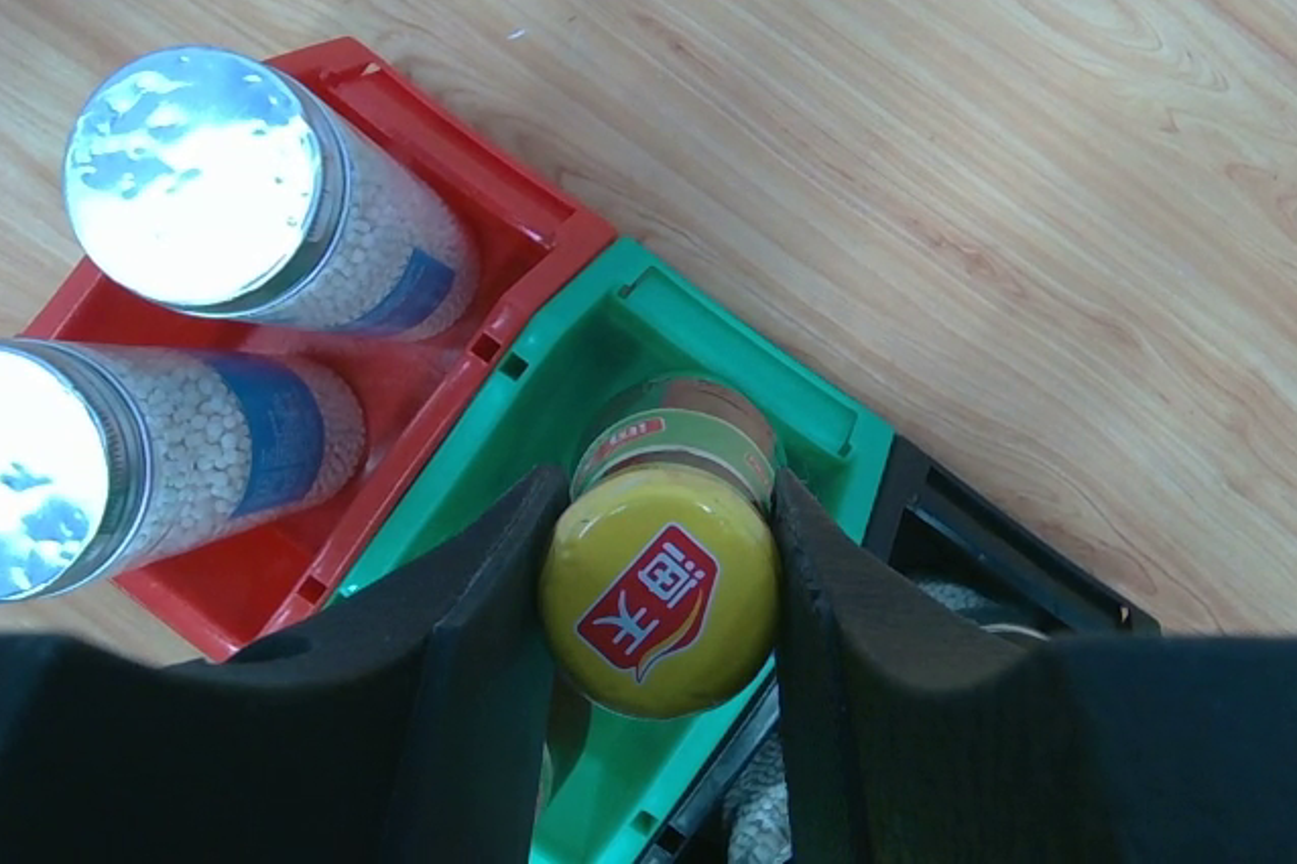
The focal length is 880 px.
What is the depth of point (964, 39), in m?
0.346
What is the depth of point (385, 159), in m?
0.237
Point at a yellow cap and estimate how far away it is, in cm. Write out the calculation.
Pixel: (661, 560)
Opposite edges: (653, 717), (665, 463)
Size in the image = sqrt((665 - 653)^2 + (717 - 463)^2) = 254 px
Physical size ≈ 3.3 cm
Depth = focal length * physical size / size in the image = 880 * 3.3 / 254 = 11.4 cm
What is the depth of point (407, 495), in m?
0.261
